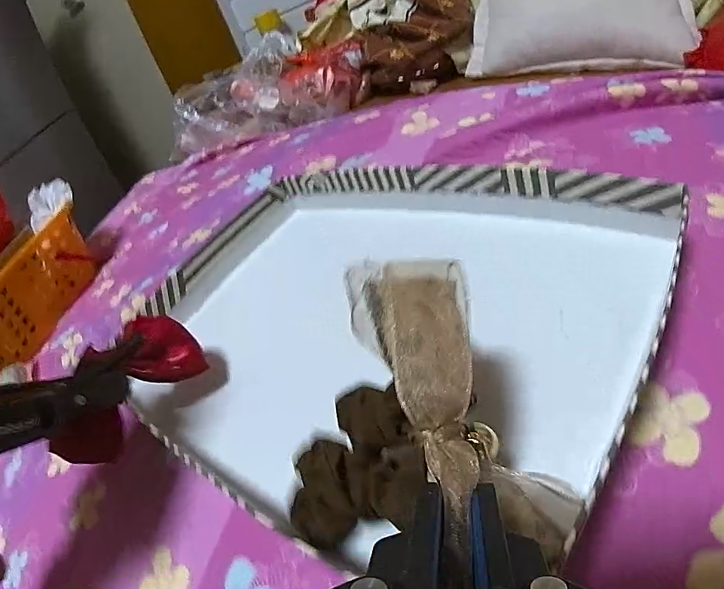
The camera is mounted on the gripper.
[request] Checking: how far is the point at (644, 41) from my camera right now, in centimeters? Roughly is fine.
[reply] 57 cm
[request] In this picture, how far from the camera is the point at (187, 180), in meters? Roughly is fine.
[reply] 0.77 m
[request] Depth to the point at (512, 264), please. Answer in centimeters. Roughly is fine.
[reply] 25 cm
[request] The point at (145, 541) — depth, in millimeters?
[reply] 206 mm
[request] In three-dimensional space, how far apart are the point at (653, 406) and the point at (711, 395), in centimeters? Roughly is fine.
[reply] 3 cm
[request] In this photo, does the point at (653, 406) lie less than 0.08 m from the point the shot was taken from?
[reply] no
